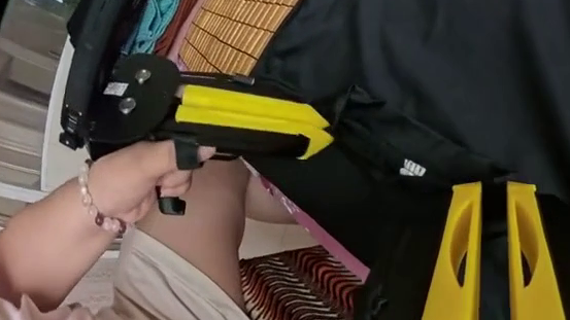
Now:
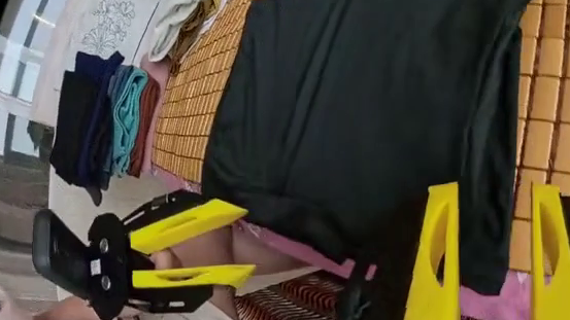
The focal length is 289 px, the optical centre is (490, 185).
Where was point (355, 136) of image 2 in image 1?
[499, 173]
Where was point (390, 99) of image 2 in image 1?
[569, 146]
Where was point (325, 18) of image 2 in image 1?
out of view
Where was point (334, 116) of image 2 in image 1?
[470, 127]
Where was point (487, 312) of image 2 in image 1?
out of view
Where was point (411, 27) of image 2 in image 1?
out of view
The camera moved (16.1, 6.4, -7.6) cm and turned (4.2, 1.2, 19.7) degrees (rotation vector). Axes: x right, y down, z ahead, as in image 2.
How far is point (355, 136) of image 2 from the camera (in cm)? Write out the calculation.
Same point in image 1: (499, 173)
Lens distortion: too large to triangulate
Depth by eye ~ 31.7 cm
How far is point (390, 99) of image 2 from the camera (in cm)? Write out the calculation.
Same point in image 1: (569, 146)
Lens distortion: too large to triangulate
Depth by eye ~ 30.8 cm
